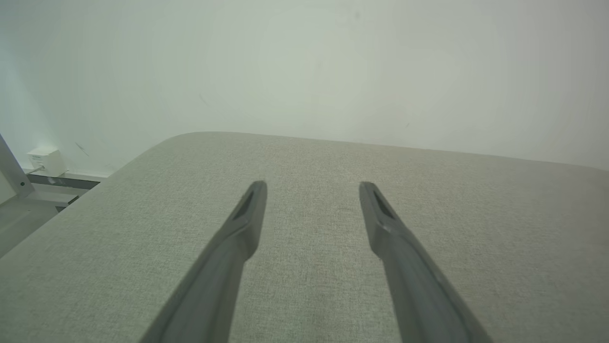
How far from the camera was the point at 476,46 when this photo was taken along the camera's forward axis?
0.531m

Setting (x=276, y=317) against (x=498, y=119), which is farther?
(x=498, y=119)

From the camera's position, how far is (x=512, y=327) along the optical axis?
0.181 metres

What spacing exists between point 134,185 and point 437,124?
2.298 ft

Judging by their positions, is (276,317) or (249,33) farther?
(249,33)

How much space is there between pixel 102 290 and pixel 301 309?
0.571 feet

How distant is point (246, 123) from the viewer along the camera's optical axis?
660 mm

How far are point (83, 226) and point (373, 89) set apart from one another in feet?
2.042

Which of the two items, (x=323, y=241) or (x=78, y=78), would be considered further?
(x=78, y=78)

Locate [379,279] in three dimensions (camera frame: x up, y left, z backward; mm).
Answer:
(-89, -68, -210)

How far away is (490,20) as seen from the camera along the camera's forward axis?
0.502 metres

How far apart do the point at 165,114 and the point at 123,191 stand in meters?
0.438

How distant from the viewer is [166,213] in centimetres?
27.0

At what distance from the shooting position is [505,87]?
22.53 inches

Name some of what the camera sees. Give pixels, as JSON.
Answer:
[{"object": "small white box", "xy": [45, 161]}]

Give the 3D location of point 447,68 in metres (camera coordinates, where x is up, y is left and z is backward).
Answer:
(0.280, -0.352, -0.560)

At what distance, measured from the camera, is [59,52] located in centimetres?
58.3

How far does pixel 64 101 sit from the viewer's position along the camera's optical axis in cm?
65.3
